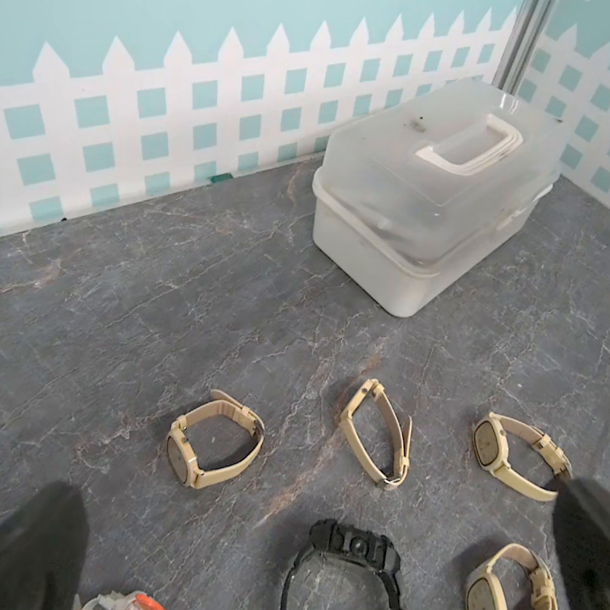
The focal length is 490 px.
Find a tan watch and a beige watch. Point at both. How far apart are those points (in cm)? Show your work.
Tan watch: pixel (220, 407), depth ~ 37.2 cm
Beige watch: pixel (488, 438), depth ~ 38.0 cm
Offset in the image plane ~ 20.8 cm
Depth offset = 38.0 - 37.2 = 0.8 cm
Straight-line distance = sqrt(offset in the image plane**2 + depth offset**2) = sqrt(20.8**2 + 0.8**2) = 20.8 cm
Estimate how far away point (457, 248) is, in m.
0.440
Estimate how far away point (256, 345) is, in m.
0.431
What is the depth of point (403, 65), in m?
0.709
